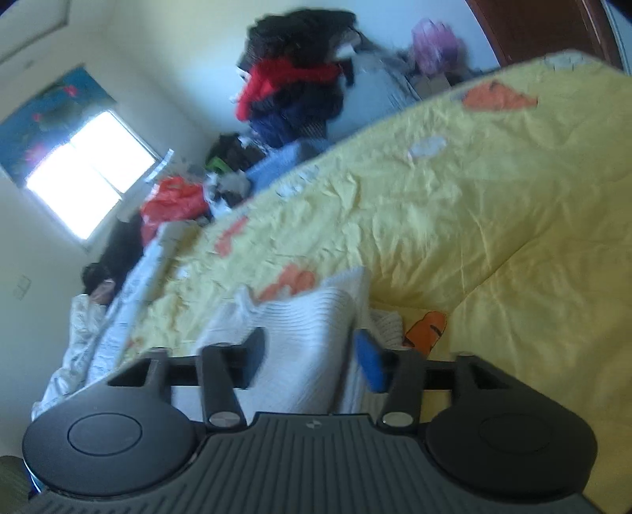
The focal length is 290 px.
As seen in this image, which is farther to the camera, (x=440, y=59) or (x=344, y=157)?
(x=440, y=59)

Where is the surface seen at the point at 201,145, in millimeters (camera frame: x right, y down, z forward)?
(-1142, -1223, 2698)

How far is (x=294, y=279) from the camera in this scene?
1.205 feet

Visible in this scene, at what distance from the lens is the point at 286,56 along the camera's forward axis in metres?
1.417

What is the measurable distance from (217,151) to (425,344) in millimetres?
2854

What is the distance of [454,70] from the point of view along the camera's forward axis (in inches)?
54.27

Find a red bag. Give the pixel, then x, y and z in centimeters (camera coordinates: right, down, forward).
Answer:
(174, 202), at (-54.6, -24.7, 105.3)

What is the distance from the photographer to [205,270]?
1.962 ft

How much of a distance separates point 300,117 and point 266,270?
129.5 cm

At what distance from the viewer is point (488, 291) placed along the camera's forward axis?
0.181 m

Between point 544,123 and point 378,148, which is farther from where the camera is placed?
point 378,148

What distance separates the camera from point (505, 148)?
0.817ft

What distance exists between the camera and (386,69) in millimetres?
1371

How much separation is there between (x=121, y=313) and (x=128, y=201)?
190.7cm

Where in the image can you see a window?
(87, 178)

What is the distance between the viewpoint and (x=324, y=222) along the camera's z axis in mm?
406

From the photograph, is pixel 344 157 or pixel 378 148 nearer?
pixel 378 148

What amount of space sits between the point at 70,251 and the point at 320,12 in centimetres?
254.4

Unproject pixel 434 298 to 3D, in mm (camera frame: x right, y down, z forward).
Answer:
(93, 26, 212)

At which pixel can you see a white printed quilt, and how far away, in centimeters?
[119, 316], 68.5 centimeters
